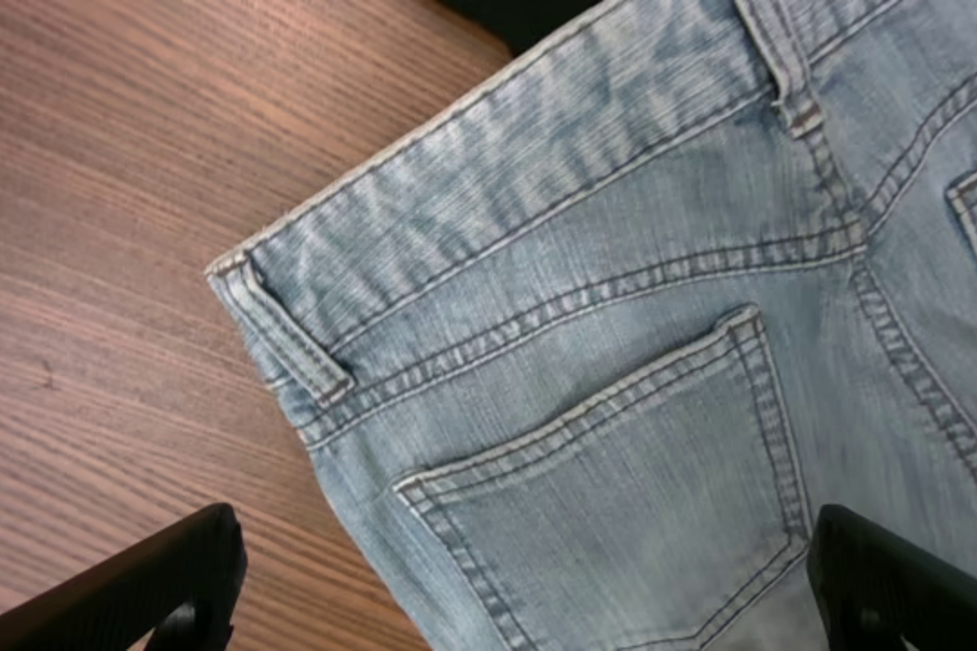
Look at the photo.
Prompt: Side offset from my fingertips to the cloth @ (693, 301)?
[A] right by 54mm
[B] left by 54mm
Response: A

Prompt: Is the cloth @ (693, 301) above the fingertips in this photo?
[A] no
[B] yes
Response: B

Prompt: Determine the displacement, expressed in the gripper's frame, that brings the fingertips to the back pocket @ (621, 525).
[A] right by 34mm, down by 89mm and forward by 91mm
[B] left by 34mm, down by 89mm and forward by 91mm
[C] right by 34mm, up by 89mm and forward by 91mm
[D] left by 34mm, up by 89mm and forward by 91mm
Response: A

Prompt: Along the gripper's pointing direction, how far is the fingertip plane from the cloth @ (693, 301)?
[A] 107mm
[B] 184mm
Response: A

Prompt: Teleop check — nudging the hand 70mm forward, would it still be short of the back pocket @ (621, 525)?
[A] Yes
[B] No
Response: A

